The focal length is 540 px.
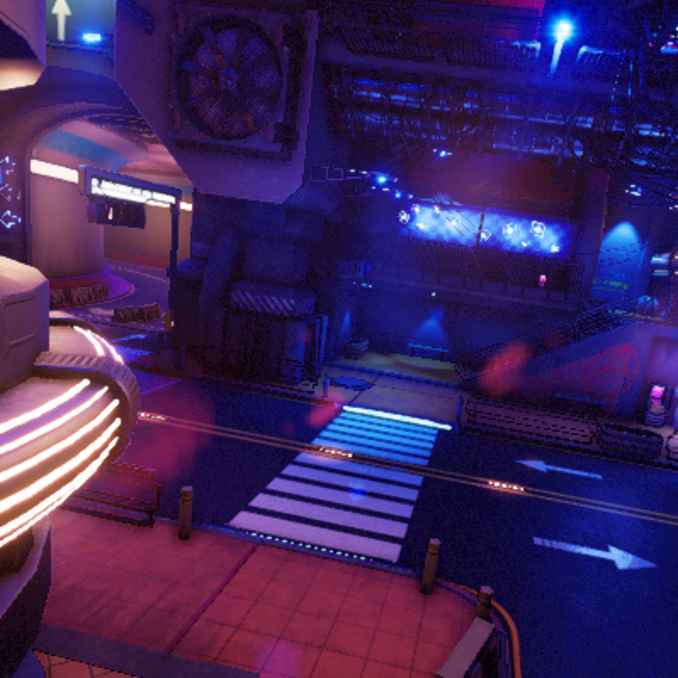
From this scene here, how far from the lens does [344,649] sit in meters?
8.06

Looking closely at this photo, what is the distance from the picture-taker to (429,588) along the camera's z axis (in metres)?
9.57

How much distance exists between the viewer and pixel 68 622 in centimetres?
833

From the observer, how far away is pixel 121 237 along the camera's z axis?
77029mm

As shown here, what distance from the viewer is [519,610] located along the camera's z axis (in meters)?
9.61

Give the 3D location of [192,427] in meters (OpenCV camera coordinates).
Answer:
(-4.54, 2.91, 17.78)

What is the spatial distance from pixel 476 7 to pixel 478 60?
22.8 metres

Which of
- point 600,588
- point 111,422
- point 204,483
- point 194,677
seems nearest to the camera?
point 111,422

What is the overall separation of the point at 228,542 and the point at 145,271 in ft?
206

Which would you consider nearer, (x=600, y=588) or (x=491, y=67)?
(x=600, y=588)

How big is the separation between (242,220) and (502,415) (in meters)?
13.7

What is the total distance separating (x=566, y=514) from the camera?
1399 centimetres

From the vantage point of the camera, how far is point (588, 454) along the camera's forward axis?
63.2 feet

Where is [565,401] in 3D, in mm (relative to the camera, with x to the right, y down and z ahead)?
(11105, 3127, 25283)

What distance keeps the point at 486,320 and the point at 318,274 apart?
1061cm

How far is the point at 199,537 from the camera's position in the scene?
1097 cm

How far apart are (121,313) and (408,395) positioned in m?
19.0

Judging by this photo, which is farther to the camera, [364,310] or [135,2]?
[364,310]

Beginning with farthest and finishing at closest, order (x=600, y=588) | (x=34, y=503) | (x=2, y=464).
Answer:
(x=600, y=588) > (x=34, y=503) > (x=2, y=464)

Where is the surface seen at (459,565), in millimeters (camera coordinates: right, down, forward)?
(2609, 4882, 11040)

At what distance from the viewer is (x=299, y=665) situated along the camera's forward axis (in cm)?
771

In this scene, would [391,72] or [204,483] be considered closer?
[204,483]

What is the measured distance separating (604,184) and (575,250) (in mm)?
5161
